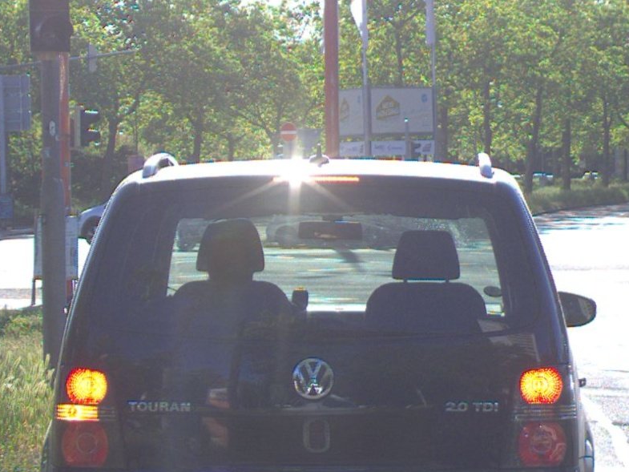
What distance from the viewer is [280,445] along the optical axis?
8.07 meters

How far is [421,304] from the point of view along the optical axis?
9.61 meters

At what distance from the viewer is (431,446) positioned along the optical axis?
313 inches

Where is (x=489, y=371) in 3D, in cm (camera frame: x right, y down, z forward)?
(51, 39, 798)

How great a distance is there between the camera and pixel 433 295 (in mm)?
8050

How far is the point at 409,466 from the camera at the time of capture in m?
8.06

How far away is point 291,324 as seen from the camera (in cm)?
976

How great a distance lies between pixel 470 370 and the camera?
314 inches

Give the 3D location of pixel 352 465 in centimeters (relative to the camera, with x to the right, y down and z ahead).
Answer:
(11, 67, 805)

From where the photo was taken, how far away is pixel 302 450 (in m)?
8.01

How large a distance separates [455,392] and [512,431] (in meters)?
0.22

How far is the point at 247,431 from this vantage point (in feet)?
25.3

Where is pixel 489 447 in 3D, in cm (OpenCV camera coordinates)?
(51, 61, 799)
